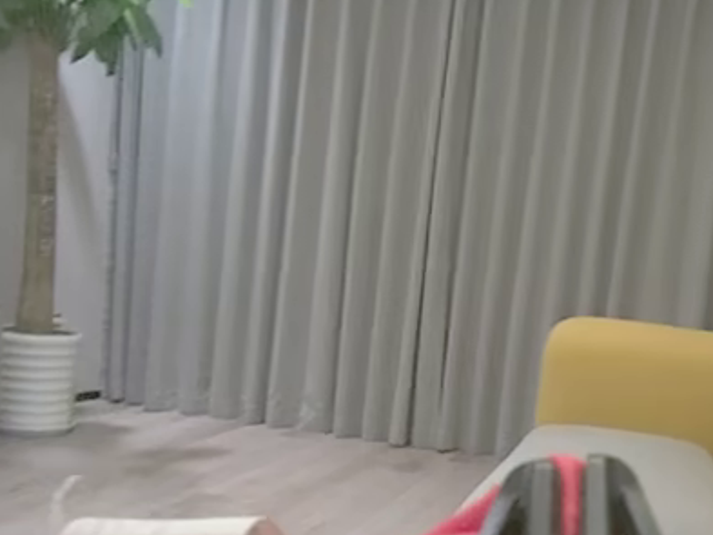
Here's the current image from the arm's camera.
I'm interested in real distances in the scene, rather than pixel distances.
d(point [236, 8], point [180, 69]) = 0.34 m
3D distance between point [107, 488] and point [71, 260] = 1.40 m
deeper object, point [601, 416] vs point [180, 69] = point [180, 69]
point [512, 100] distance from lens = 3.58 m
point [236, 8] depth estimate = 3.99 m
